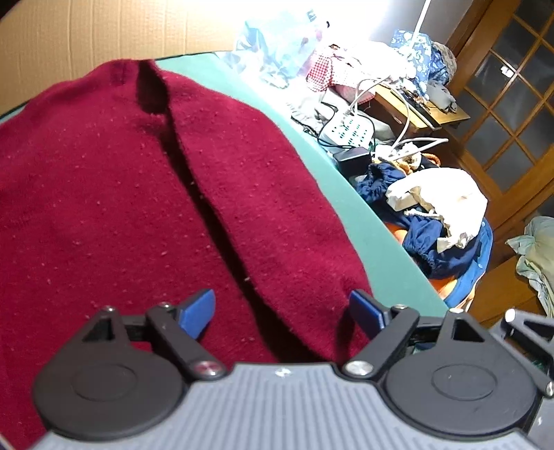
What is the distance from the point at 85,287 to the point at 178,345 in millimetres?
123

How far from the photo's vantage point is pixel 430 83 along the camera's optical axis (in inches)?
27.09

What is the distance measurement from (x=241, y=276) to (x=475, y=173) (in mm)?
1569

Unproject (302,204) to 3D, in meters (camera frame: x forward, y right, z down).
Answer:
(0.225, 0.017, -0.022)

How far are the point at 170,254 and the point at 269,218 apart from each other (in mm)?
81

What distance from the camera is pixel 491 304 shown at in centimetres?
78.2

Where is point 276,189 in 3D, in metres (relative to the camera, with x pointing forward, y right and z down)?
(0.225, -0.005, -0.035)

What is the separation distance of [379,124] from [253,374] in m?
0.621

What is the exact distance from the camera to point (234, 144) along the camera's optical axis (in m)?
0.235

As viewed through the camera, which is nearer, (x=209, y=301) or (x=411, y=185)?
(x=209, y=301)

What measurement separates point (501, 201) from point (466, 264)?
3.795 ft

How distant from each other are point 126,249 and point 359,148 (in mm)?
412

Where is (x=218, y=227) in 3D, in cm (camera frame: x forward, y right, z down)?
(19.1, -4.8, -0.1)

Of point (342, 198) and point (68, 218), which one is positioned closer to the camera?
point (68, 218)

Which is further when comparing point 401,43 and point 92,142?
point 401,43

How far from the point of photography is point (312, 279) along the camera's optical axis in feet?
0.582

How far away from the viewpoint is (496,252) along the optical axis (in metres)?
1.053

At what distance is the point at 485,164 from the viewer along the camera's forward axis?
1154 mm

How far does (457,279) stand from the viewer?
0.354m

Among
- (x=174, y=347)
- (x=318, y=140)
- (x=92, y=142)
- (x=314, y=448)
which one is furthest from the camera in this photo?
(x=318, y=140)

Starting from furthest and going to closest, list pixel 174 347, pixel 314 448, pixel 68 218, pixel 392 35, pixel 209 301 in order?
pixel 392 35, pixel 68 218, pixel 209 301, pixel 174 347, pixel 314 448

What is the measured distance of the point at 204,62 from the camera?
348 millimetres

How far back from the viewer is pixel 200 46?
35.2 centimetres
